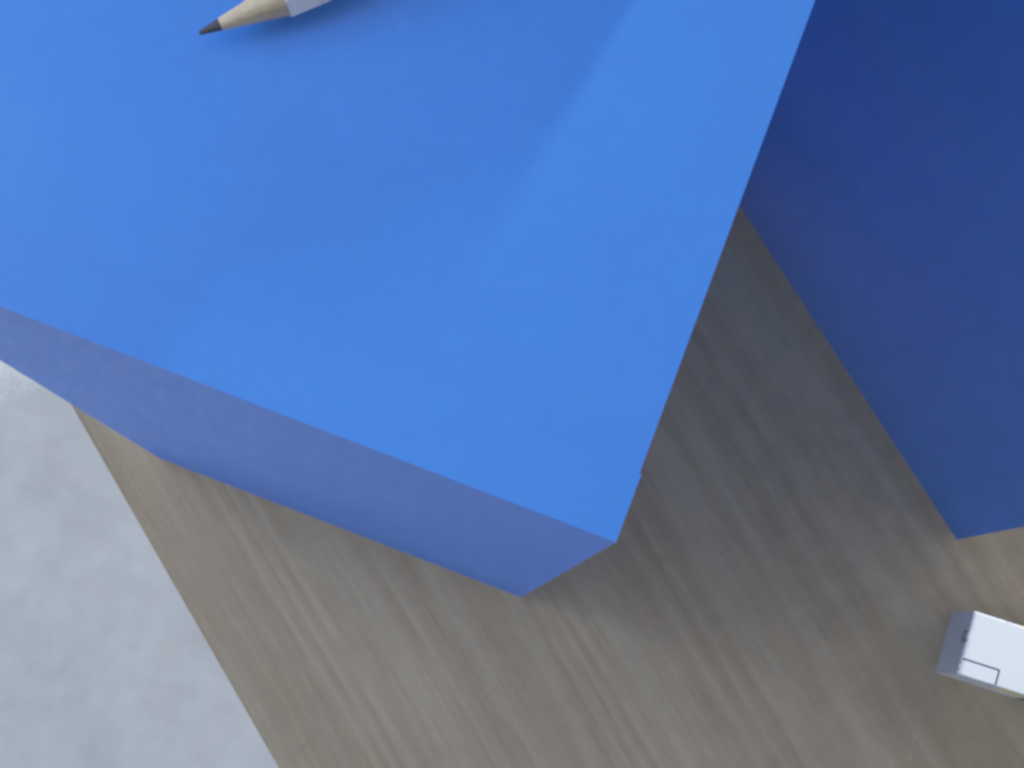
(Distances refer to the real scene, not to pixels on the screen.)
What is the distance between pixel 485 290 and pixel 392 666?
61.1cm

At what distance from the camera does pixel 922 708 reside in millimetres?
1029

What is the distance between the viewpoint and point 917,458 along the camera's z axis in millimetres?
1021

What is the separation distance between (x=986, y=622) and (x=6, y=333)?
0.641m

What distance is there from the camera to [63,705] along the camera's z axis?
1.894 m

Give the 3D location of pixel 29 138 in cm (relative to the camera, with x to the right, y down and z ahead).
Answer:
(-12.0, -6.1, 44.5)

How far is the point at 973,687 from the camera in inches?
40.62

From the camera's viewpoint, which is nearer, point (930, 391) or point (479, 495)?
point (479, 495)

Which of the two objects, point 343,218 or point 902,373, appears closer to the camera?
point 343,218

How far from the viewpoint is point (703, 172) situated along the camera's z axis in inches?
17.69

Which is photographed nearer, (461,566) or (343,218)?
(343,218)

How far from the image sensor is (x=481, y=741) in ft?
3.340

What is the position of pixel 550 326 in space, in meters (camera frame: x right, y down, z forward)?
(0.010, -0.014, 0.442)

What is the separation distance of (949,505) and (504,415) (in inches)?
24.87

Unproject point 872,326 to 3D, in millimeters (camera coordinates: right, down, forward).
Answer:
(194, -31, 961)

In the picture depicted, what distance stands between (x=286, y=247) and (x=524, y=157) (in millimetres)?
63

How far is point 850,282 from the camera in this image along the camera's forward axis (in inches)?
37.54

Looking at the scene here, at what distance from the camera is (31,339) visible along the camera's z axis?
0.507 metres

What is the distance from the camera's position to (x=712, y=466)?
1.045 metres

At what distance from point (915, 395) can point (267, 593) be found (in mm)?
380
